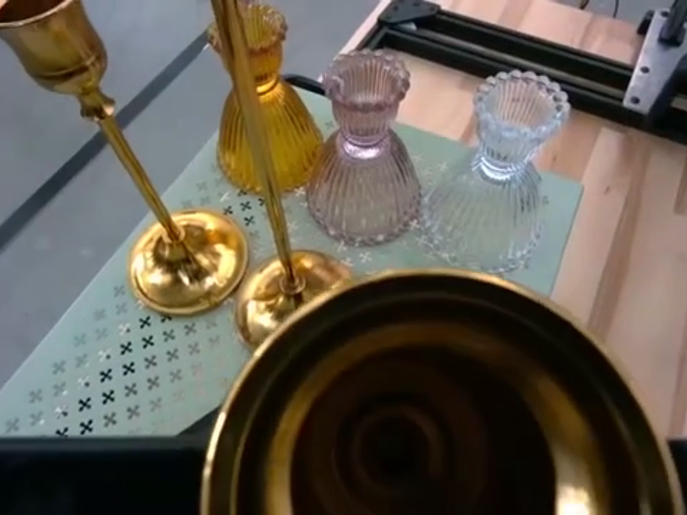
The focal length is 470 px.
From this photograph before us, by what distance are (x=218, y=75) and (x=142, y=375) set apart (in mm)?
1755

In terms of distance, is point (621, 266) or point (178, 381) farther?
point (621, 266)

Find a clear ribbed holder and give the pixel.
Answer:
(497, 178)

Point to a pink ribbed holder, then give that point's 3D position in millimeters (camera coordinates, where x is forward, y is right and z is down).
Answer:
[364,165], at (237, 10, -47)

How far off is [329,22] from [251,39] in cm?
187.6

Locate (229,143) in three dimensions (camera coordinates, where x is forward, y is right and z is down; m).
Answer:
(0.272, -0.067, -0.067)

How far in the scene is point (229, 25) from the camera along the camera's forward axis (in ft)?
0.380

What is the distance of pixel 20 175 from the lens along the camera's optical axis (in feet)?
5.165

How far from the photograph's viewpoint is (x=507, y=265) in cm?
25.2

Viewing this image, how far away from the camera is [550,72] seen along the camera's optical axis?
527mm

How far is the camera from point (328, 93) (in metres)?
0.201

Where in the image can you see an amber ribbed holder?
(264,115)

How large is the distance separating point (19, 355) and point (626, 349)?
4.765 ft

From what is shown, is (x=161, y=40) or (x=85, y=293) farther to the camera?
(x=161, y=40)

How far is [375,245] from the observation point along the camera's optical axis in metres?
0.264

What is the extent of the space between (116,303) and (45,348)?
0.133ft

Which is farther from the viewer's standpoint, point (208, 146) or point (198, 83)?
point (198, 83)

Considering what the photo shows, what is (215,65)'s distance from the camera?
5.884 ft

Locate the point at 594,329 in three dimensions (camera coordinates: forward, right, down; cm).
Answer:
(39.9, 21.5, 6.2)

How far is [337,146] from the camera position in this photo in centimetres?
23.6
